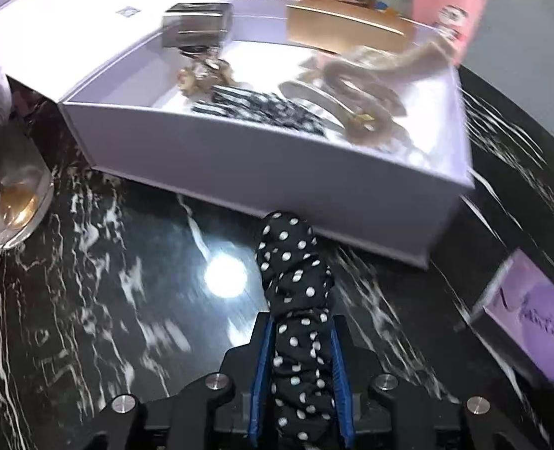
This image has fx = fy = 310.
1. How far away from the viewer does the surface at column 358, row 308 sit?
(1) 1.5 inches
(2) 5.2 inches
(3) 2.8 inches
2
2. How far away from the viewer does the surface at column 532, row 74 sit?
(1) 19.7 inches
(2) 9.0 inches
1
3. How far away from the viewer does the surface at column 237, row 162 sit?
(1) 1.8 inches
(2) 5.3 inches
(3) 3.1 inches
2
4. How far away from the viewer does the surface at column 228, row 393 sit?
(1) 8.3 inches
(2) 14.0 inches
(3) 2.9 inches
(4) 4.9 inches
3
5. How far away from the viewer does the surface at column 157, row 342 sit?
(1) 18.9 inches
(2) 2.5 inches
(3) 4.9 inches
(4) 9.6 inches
3
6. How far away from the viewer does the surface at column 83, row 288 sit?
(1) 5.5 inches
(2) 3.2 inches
1
